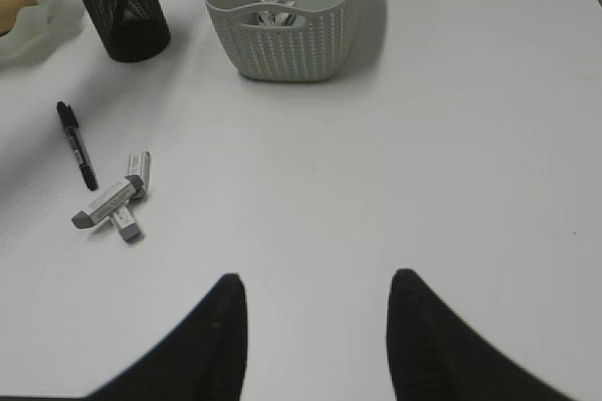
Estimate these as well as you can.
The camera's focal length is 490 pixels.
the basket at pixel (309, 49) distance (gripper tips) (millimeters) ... 411
